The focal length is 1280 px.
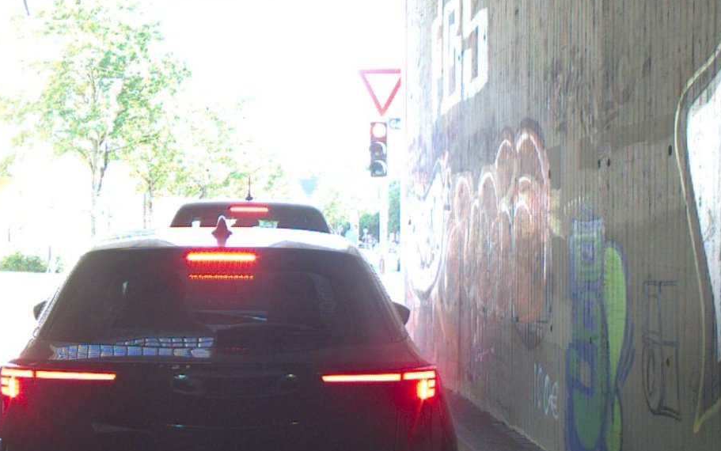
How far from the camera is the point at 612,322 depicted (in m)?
7.49

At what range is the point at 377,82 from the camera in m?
19.8

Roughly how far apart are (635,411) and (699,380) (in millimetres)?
1024

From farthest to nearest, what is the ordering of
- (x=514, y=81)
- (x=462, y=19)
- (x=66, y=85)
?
(x=66, y=85) → (x=462, y=19) → (x=514, y=81)

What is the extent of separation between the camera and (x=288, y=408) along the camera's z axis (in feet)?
14.0

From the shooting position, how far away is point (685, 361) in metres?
6.40

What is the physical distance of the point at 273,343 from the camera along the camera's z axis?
173 inches

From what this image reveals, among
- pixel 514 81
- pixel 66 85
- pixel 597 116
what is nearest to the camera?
pixel 597 116

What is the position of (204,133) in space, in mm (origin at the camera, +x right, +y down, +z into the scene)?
(-8165, -4598, 66507)

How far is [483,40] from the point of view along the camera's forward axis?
11141 mm

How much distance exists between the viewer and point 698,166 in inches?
244

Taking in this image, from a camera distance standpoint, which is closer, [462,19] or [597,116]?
[597,116]

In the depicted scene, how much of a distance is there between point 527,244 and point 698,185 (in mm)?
3498

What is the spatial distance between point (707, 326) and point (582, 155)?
2.21 metres

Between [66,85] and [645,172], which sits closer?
[645,172]

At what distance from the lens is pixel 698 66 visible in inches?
245

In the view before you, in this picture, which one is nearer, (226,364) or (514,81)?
(226,364)

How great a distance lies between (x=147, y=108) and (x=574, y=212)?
4906cm

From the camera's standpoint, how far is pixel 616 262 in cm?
740

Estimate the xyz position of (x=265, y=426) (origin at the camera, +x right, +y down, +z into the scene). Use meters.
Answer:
(-0.32, 0.64, 4.28)

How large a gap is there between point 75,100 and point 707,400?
56.1 metres

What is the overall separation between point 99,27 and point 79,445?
167ft

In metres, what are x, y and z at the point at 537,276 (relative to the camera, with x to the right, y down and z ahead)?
(1.26, 0.35, 9.21)
